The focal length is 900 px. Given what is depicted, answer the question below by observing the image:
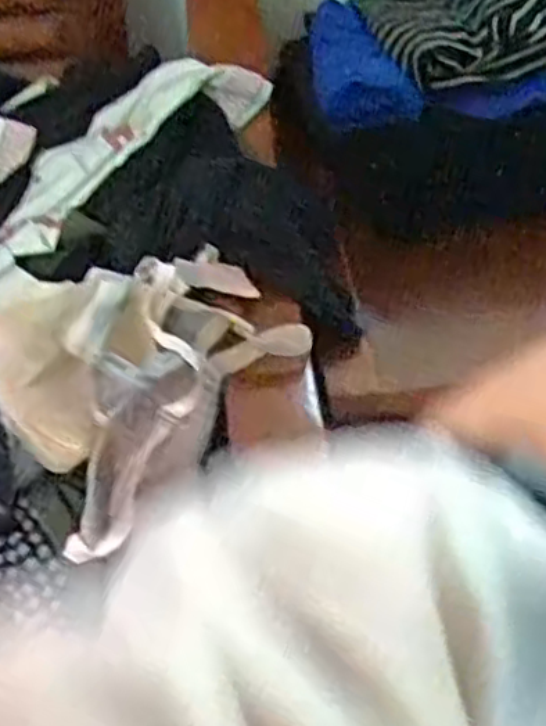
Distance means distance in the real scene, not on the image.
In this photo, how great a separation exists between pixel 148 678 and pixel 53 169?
783 mm

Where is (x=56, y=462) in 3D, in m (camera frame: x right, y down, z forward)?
(-0.173, 0.078, 0.724)

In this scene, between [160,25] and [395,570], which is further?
[160,25]

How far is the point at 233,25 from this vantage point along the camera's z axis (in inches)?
36.37

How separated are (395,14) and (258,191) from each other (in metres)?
0.22

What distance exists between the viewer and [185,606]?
13.9 cm

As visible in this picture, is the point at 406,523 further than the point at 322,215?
No

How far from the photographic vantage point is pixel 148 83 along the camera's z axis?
85.7 cm

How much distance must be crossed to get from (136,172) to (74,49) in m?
0.14

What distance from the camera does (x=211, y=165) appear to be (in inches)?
34.22

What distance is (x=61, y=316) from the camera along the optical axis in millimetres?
687

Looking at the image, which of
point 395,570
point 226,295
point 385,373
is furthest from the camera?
point 385,373

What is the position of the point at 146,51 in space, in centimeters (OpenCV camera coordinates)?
(-12.9, -31.7, 89.4)

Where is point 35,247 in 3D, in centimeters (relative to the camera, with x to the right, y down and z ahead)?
(-22.3, -10.9, 83.7)

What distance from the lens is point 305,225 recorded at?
90.0cm

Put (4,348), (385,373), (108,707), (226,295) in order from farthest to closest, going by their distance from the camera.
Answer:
(385,373) > (226,295) > (4,348) > (108,707)

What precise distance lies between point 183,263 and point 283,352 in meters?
0.13

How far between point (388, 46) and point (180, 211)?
25.6cm

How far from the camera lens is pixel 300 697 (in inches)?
5.50

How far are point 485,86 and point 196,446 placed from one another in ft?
1.46

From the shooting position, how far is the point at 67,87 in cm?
88.6

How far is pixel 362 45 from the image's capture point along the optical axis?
83.7cm

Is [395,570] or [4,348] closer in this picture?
[395,570]
